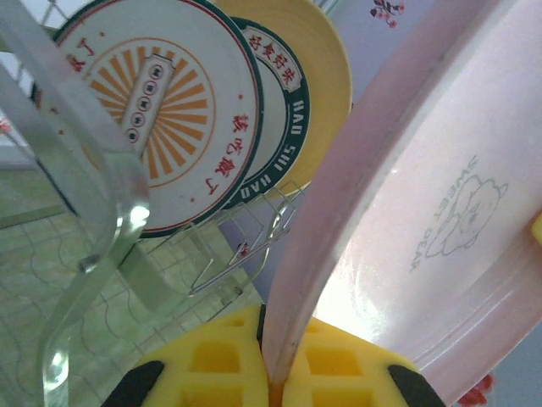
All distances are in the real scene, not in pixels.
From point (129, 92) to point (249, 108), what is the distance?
0.319 ft

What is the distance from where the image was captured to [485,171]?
113 mm

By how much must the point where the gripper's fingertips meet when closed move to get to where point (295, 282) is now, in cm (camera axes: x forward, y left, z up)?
(-3.4, -0.3, 1.5)

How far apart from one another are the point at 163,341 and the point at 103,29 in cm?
46.7

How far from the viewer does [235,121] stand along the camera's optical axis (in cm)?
23.7

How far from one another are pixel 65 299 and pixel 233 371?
18.7 cm

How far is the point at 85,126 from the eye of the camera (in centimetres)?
16.0

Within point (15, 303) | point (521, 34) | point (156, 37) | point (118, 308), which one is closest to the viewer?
point (521, 34)

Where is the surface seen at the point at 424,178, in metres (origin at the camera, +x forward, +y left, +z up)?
(0.099, -0.046, 0.007)

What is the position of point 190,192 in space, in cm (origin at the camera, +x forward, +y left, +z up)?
(24.2, 5.9, 0.8)

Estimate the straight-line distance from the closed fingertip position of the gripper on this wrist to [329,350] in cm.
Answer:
2.8

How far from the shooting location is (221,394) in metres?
0.058

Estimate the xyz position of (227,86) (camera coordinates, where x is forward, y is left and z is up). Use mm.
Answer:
(238, 31, 83)

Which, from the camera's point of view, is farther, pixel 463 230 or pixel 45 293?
pixel 45 293

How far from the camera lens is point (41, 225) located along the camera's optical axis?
53.3cm

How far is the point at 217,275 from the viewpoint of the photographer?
0.760 ft

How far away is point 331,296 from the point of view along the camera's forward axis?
104mm

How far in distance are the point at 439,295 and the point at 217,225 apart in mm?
698

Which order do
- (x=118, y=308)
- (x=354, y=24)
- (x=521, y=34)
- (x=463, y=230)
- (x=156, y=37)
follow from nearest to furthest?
(x=521, y=34) → (x=463, y=230) → (x=156, y=37) → (x=118, y=308) → (x=354, y=24)

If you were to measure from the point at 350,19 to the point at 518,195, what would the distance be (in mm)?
615

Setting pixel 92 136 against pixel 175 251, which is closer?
pixel 92 136

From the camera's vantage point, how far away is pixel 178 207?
0.787 feet

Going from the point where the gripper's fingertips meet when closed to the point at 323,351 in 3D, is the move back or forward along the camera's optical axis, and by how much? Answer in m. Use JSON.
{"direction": "back", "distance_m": 0.026}

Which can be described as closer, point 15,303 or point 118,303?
point 15,303

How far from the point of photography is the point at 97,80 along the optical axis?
254 millimetres

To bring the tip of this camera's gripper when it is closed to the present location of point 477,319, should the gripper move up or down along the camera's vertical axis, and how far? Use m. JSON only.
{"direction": "down", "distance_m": 0.029}

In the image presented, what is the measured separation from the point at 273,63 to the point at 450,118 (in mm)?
243
